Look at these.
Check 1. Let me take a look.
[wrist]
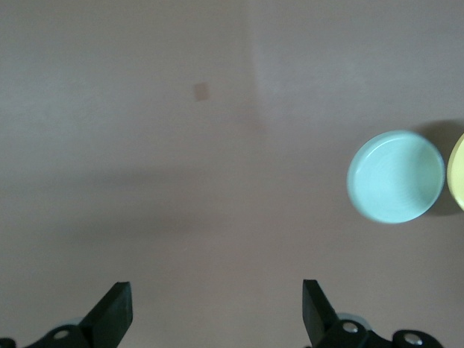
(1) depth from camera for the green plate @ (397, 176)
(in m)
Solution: Looking through the camera, the green plate @ (397, 176) is about 0.529 m away.
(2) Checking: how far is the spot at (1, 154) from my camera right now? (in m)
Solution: The estimated depth of the spot at (1, 154) from the camera is 0.549 m.
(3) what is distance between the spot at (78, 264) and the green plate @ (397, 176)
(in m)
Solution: The green plate @ (397, 176) lies at a distance from the spot at (78, 264) of about 0.647 m.
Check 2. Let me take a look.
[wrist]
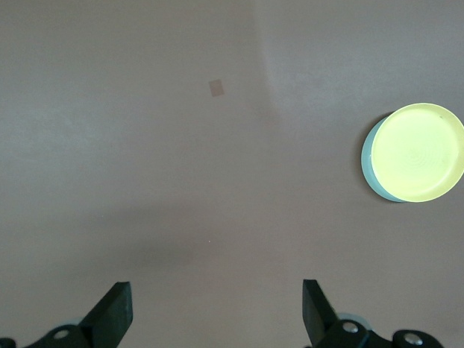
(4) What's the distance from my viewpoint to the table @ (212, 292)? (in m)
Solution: The distance from the camera to the table @ (212, 292) is 0.602 m.
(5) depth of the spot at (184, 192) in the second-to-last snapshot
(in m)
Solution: The range from the camera to the spot at (184, 192) in the second-to-last snapshot is 0.556 m.
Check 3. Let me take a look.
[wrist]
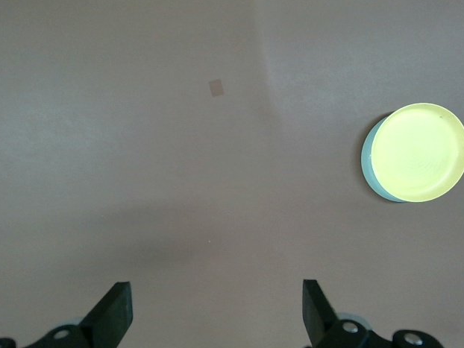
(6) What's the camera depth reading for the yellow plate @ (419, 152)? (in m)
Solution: Relative to the camera, the yellow plate @ (419, 152) sits at a depth of 0.552 m.
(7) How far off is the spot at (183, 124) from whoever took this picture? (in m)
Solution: Along the camera's viewing axis, the spot at (183, 124) is 0.565 m out.
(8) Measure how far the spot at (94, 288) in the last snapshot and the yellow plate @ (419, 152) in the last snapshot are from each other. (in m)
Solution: The actual distance between the spot at (94, 288) in the last snapshot and the yellow plate @ (419, 152) in the last snapshot is close to 0.715 m.
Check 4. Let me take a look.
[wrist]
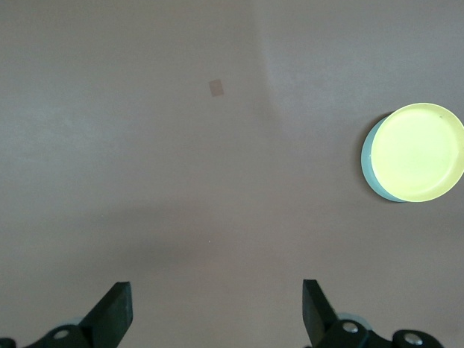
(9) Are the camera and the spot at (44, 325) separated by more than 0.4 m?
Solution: Yep.
